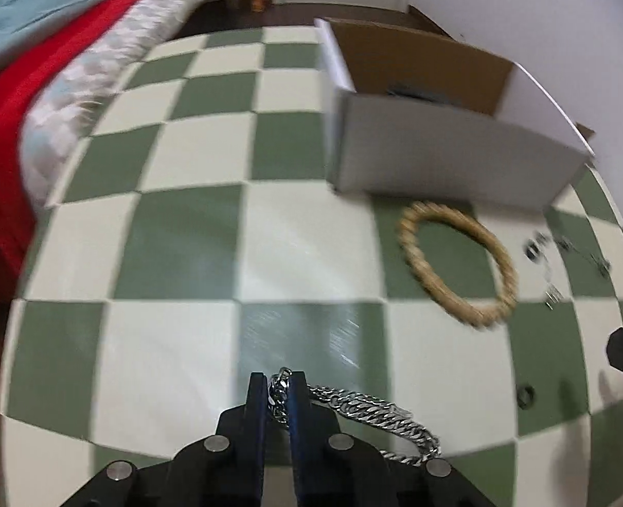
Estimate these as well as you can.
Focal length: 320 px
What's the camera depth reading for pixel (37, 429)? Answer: 0.103 m
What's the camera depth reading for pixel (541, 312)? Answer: 0.159 m
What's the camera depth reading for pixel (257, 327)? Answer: 0.145 m
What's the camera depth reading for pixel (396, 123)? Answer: 0.146 m
